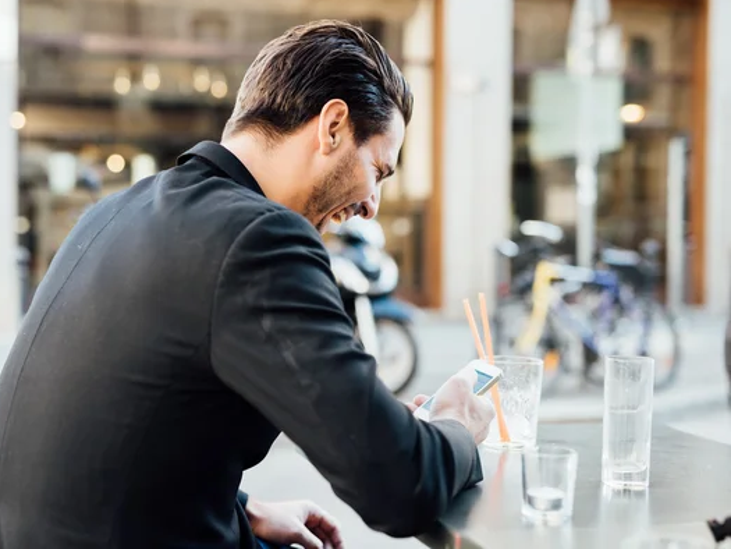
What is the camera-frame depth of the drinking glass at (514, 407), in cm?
187.1
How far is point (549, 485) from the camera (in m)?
1.40
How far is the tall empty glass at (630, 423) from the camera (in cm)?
164.3
